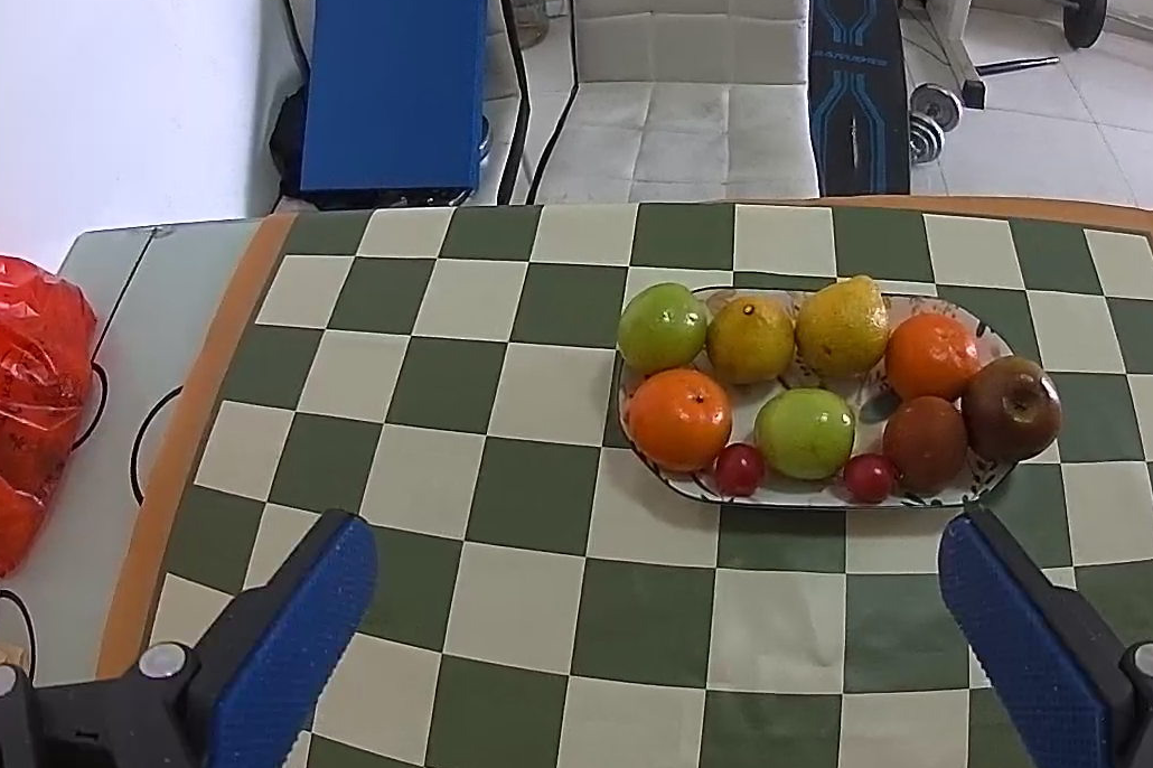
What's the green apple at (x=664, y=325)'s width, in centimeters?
6 centimeters
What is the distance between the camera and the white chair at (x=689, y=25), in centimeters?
105 centimeters
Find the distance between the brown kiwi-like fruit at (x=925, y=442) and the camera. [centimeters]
37 centimeters
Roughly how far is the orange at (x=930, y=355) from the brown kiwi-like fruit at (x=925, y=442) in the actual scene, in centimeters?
6 centimeters
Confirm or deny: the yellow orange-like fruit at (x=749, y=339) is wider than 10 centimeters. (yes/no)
No
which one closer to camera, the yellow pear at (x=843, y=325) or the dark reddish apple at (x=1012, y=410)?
The dark reddish apple
